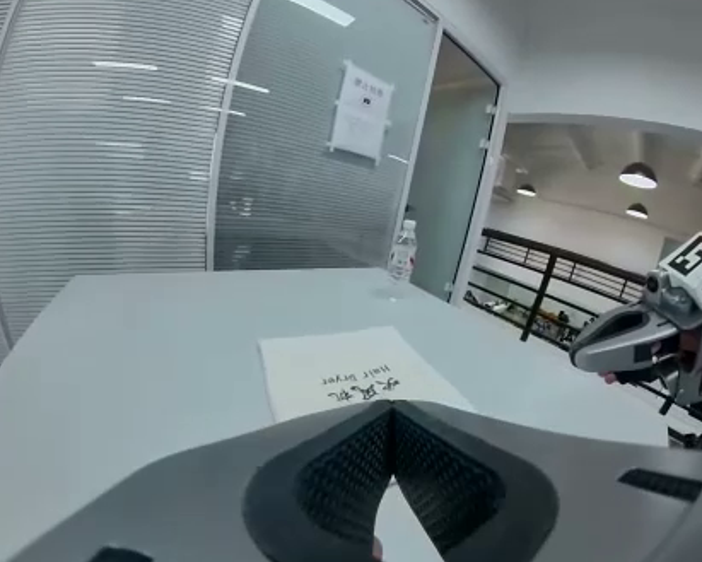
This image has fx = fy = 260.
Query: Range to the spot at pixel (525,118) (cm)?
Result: 178
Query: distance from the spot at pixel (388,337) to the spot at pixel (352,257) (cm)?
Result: 113
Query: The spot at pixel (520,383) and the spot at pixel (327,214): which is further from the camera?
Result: spot at pixel (327,214)
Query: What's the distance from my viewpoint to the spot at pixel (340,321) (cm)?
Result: 55
